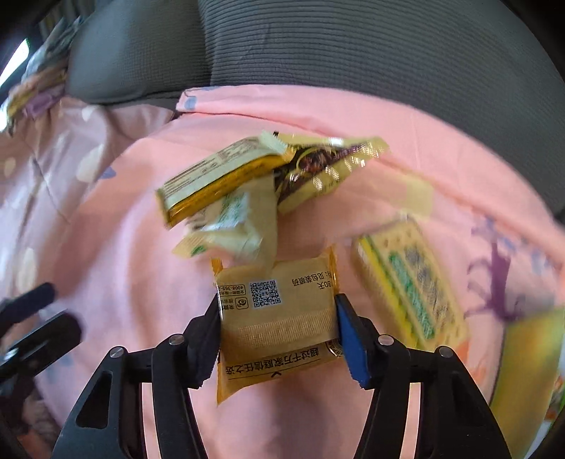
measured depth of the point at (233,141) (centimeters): 20.0
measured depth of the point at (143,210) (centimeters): 17.3
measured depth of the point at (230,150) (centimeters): 13.7
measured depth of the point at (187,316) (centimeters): 13.4
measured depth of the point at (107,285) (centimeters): 14.3
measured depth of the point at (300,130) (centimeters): 20.4
